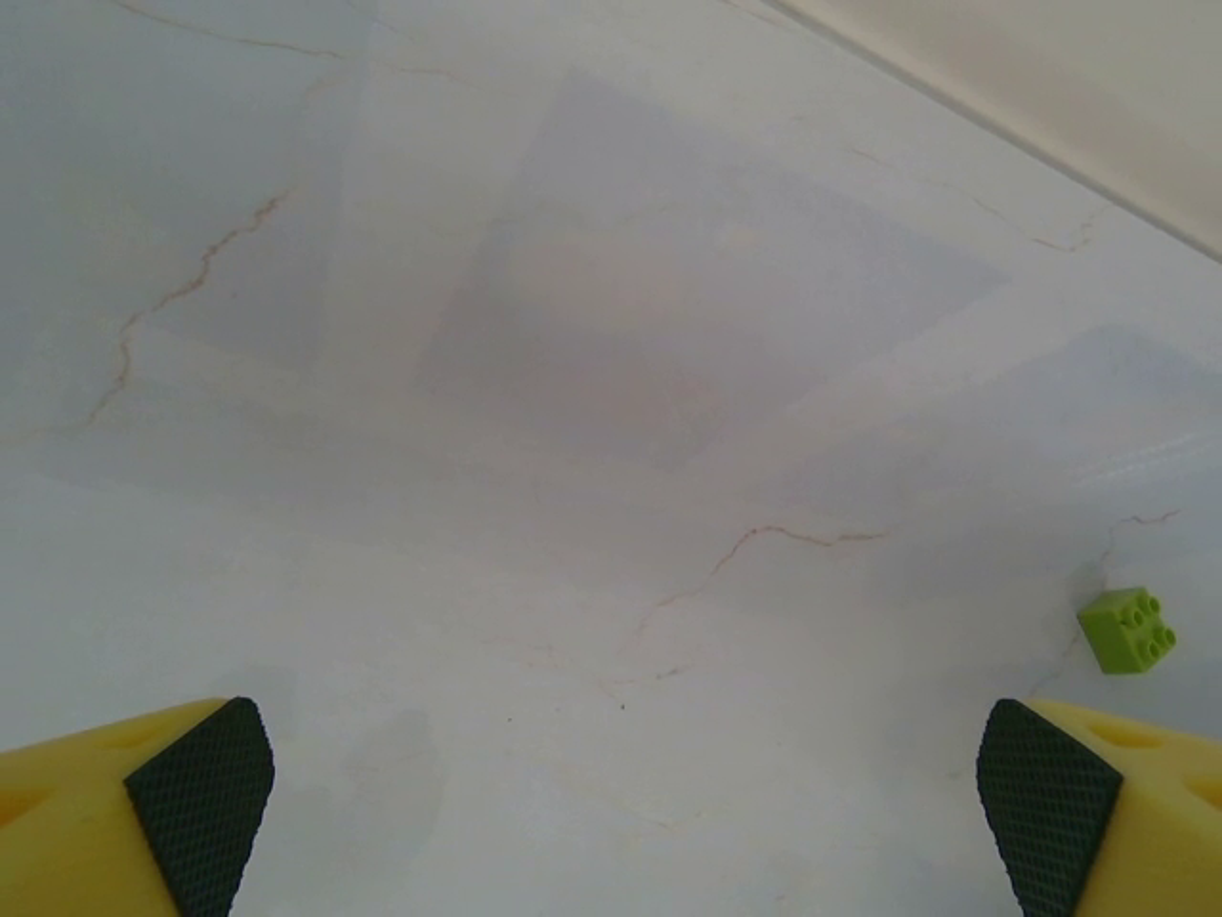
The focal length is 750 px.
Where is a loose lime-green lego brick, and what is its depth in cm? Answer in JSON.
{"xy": [1127, 627], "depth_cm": 35.3}
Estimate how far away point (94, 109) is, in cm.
23.5
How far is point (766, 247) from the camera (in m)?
0.35
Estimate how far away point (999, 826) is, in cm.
9.0
